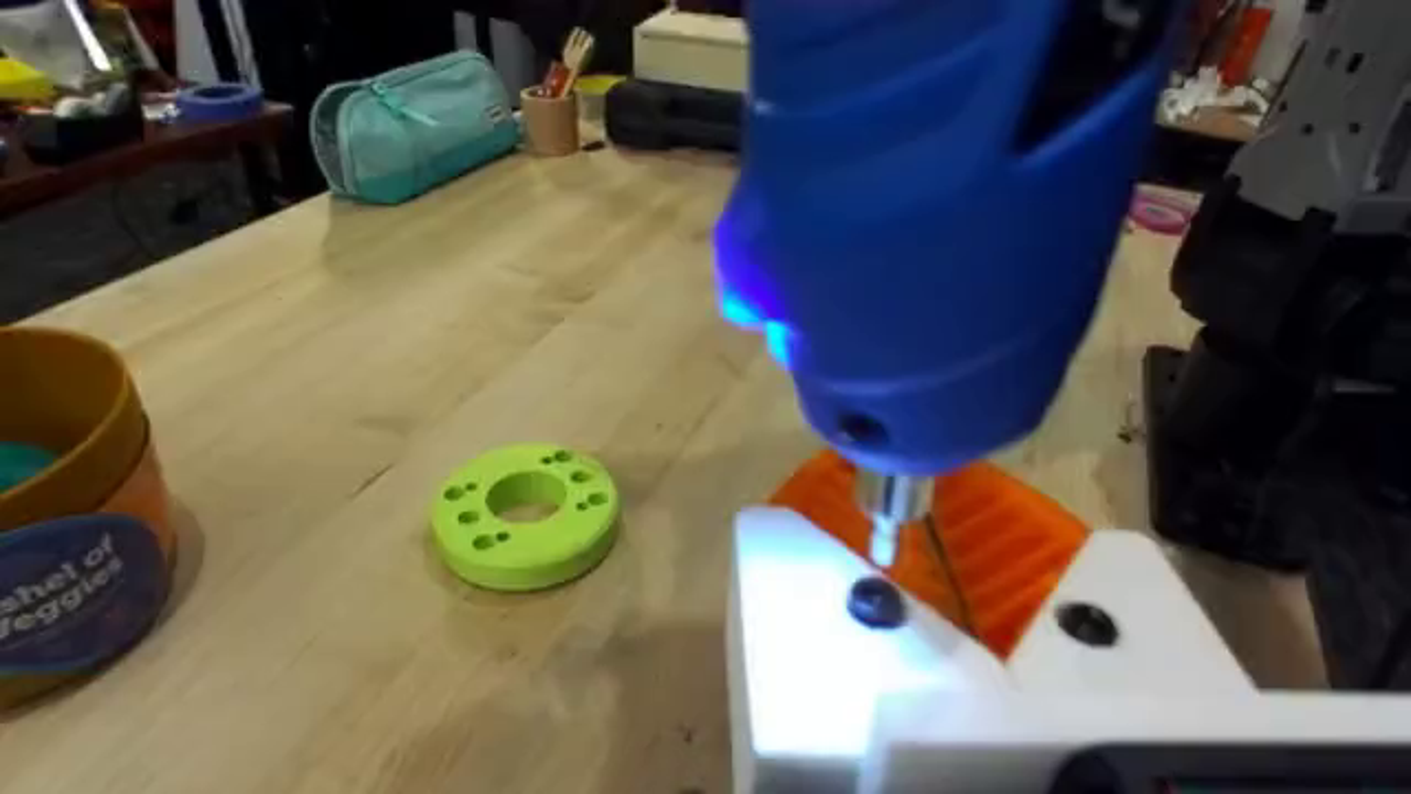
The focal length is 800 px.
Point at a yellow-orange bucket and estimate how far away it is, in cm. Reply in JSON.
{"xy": [67, 530], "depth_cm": 28.7}
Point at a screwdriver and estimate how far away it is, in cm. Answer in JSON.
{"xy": [927, 201], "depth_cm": 9.3}
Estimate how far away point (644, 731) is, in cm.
31.5
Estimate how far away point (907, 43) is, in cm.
8.8
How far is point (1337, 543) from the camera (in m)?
1.480
